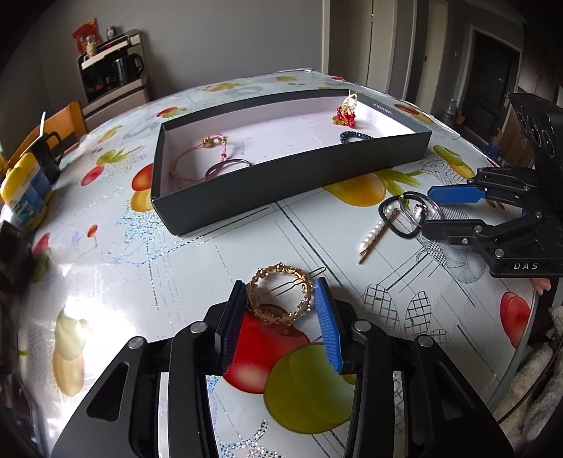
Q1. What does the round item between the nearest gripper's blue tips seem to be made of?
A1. It seems to be made of gold-coloured metal.

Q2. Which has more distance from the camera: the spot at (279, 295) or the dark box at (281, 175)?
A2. The dark box

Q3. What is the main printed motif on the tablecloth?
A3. Fruit

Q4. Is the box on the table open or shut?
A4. Open at the top

